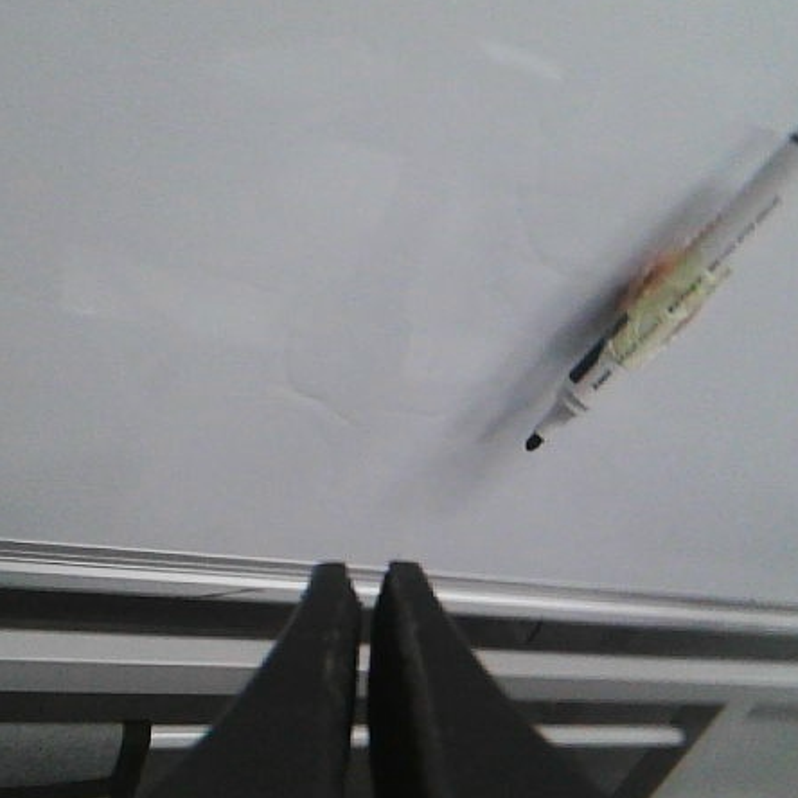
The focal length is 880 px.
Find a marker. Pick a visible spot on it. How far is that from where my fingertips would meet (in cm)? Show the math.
Where the fingertips would meet: at (368, 626), depth ≈ 11.6 cm
Marker: at (664, 301), depth ≈ 28.4 cm
Ahead = object depth − fingertip depth = 28.4 − 11.6 = 16.8 cm
Right of the fingertips ≈ 9.4 cm
Down from the fingertips ≈ -5.7 cm
Distance = √(ahead² + right² + down²) = √(16.8² + 9.4² + (-5.7)²) = 20.1 cm
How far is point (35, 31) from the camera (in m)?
0.217
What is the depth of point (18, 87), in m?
0.223
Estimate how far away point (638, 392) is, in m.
0.327
